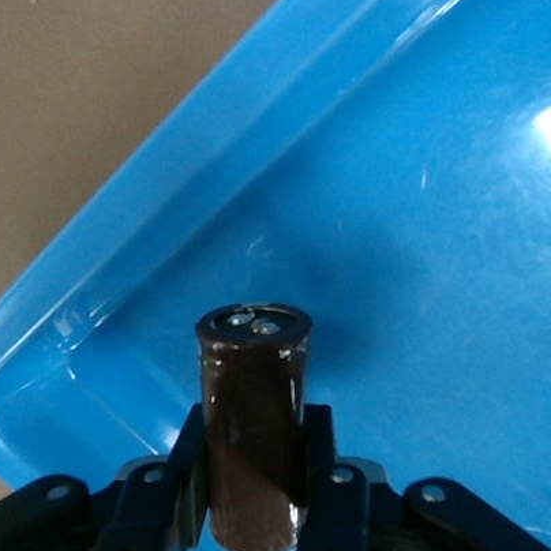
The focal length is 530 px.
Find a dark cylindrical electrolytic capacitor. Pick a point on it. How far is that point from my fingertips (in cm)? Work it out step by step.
Where the fingertips would meet: pixel (260, 453), depth ≈ 16.4 cm
Dark cylindrical electrolytic capacitor: pixel (254, 344), depth ≈ 12.3 cm
Ahead = object depth - fingertip depth = 12.3 - 16.4 = -4.1 cm
Right of the fingertips ≈ 0.1 cm
Down from the fingertips ≈ -4.1 cm
Straight-line distance = √(ahead² + right² + down²) = √((-4.1)² + 0.1² + (-4.1)²) = 5.8 cm
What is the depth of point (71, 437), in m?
0.175
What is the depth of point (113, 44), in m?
0.140
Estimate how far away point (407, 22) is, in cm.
12.3
